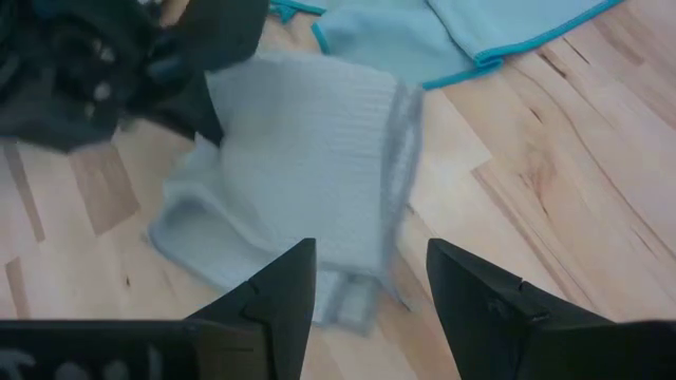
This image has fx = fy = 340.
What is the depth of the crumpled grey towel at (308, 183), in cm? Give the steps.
True span: about 16.7 cm
Opposite edges: (195, 145), (401, 216)
Span in the image = sqrt((401 - 195)^2 + (216 - 145)^2) = 218 px
Distance from the camera = focal length * true span / span in the image = 340 * 16.7 / 218 = 26.0 cm
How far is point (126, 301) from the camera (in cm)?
27.2
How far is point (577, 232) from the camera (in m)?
0.231
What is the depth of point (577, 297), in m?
0.222
